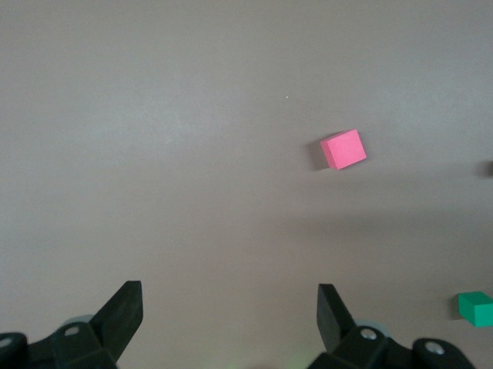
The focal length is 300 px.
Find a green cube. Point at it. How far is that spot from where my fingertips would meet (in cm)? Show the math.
Where the fingertips would meet: pixel (230, 300), depth ≈ 16.4 cm
Green cube: pixel (474, 304), depth ≈ 61.6 cm
Ahead = object depth - fingertip depth = 61.6 - 16.4 = 45.2 cm
Right of the fingertips ≈ 48.1 cm
Down from the fingertips ≈ 18.0 cm
Distance = sqrt(ahead^2 + right^2 + down^2) = sqrt(45.2^2 + 48.1^2 + 18.0^2) = 68.4 cm
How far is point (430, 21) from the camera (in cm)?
58.2
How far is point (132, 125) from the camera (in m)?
0.627
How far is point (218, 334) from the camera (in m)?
0.688
